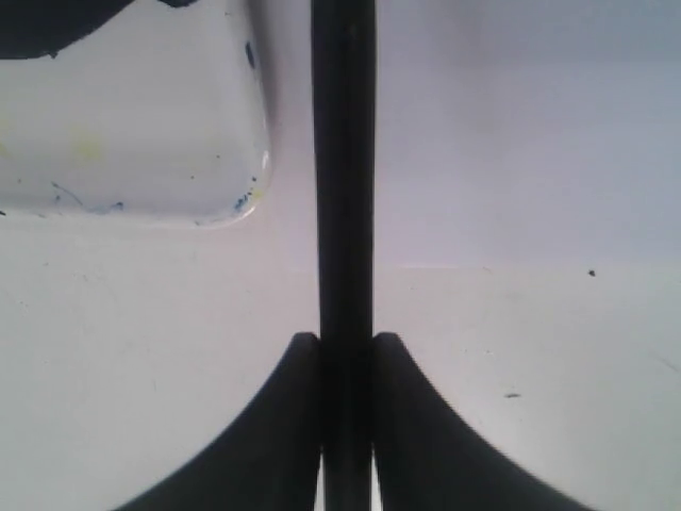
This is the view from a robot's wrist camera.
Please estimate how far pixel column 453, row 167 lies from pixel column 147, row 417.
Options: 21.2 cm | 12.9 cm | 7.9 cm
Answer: 21.2 cm
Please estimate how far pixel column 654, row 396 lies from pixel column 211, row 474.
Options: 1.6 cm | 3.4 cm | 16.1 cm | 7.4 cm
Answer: 16.1 cm
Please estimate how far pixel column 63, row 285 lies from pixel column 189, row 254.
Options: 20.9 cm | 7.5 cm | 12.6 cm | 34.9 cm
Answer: 7.5 cm
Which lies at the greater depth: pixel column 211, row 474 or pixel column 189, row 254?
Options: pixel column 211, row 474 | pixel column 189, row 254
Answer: pixel column 189, row 254
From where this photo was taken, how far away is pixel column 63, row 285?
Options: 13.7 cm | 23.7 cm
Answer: 23.7 cm
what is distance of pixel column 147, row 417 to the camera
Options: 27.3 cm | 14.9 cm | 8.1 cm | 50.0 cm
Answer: 27.3 cm
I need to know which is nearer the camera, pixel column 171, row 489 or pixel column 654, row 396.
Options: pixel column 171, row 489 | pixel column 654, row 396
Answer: pixel column 171, row 489
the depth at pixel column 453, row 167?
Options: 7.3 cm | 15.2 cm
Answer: 15.2 cm
